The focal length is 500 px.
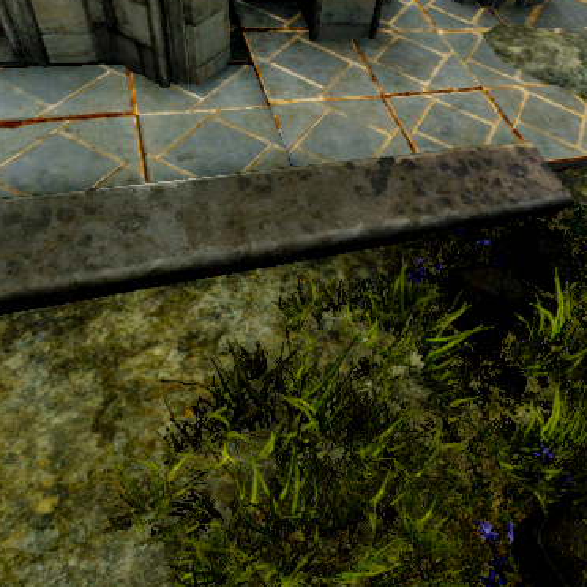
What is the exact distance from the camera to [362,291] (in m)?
3.52

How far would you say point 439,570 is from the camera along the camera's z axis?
2424mm

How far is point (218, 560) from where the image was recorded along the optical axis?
247 cm

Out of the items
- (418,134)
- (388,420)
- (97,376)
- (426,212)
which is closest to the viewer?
(388,420)

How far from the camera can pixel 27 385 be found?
9.91ft

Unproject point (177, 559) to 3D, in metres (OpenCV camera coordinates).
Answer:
(-0.45, 1.08, 2.32)

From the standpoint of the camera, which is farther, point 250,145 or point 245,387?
point 250,145

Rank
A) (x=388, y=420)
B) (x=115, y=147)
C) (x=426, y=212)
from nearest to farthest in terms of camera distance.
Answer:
(x=388, y=420)
(x=426, y=212)
(x=115, y=147)

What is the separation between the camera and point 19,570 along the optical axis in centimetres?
245

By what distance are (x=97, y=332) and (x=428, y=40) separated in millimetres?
4316

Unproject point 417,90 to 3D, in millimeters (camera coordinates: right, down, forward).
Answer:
(1186, -1943, 4525)

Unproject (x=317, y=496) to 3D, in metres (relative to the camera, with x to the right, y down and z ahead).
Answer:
(0.13, 0.91, 2.41)

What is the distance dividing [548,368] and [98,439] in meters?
2.57

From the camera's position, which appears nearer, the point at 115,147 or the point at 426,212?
the point at 426,212

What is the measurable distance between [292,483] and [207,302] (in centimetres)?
139

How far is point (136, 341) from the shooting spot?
3210mm

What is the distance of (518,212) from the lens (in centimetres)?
377

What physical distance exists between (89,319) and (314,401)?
1451mm

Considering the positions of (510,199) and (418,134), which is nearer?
(510,199)

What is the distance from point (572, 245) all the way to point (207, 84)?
3.43m

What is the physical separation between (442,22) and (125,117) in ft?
12.0

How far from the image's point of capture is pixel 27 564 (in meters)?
2.47

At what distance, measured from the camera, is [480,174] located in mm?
3886
